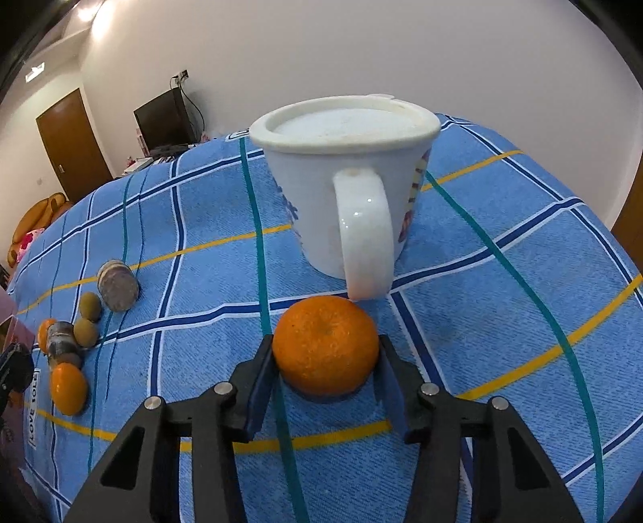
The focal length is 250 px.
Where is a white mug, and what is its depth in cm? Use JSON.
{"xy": [347, 160], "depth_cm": 8.6}
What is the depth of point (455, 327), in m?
0.122
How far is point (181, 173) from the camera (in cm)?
20.0
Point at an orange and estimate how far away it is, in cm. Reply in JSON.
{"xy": [324, 342], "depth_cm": 9.3}
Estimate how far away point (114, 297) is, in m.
0.142
